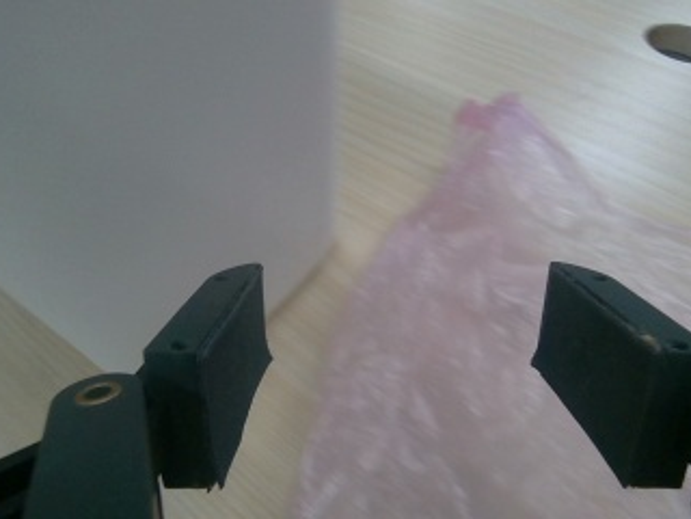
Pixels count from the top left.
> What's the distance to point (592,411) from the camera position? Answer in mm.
79
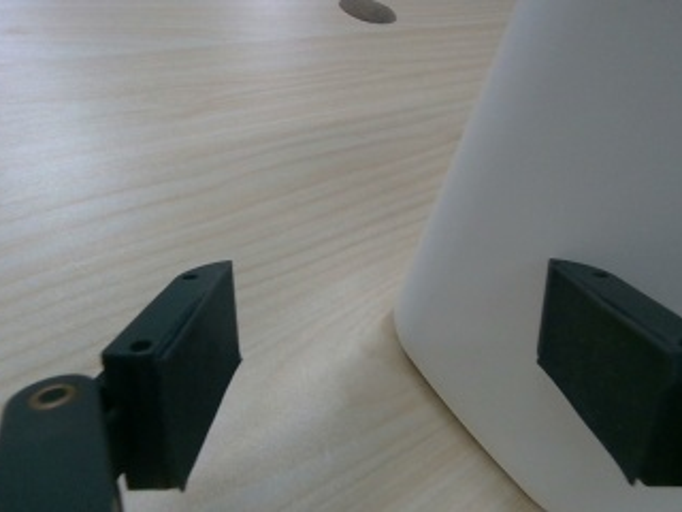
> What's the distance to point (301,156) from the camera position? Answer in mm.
237
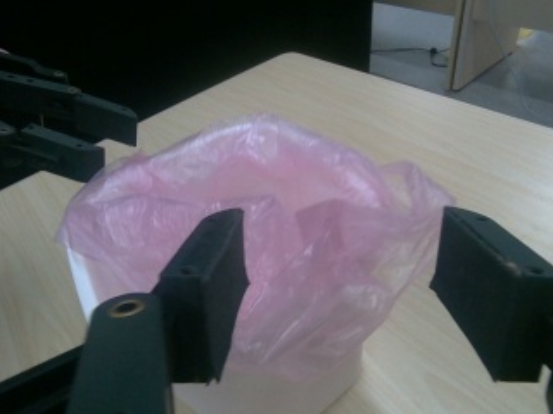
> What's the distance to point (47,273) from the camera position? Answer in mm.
391
